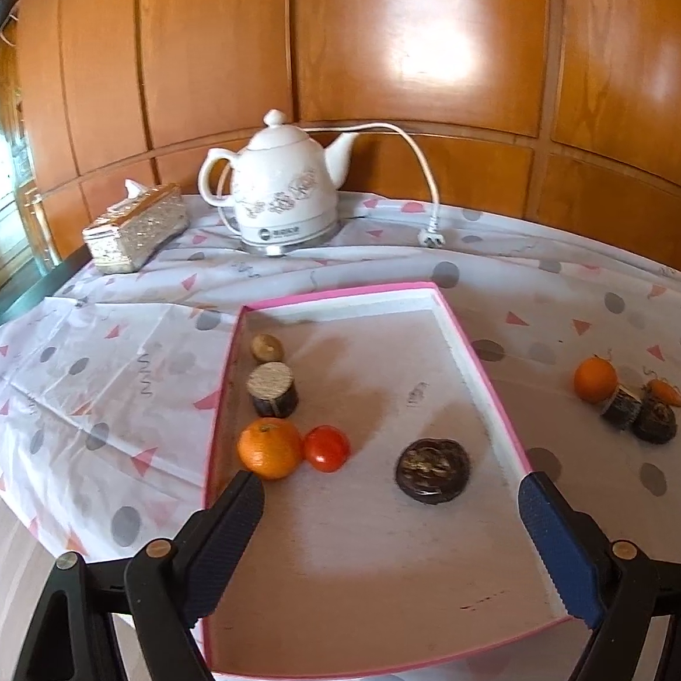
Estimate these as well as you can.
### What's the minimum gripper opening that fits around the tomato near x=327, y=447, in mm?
roughly 28 mm

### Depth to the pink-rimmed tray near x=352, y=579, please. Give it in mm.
Approximately 176 mm.

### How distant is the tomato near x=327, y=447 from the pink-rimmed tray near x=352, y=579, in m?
It's about 0.081 m.

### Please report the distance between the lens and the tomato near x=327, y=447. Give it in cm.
Depth: 21.3 cm.

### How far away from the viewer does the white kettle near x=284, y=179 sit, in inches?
I'd say 15.3 in.

